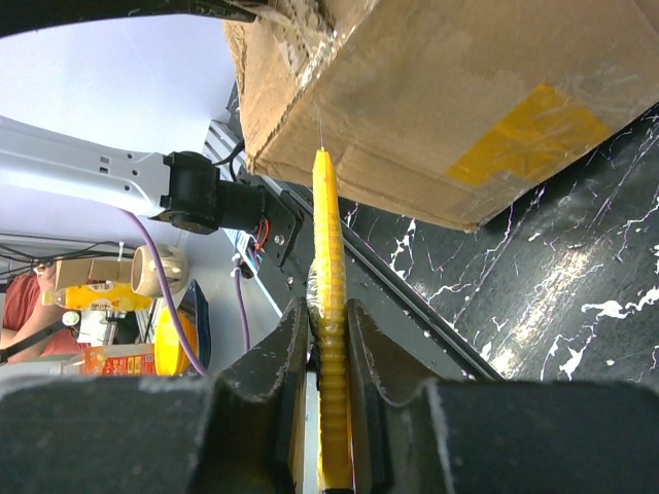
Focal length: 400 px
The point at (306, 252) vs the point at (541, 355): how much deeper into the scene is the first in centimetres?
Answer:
21.4 cm
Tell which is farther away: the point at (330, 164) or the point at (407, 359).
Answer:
The point at (330, 164)
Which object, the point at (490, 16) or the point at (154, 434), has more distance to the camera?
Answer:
The point at (490, 16)
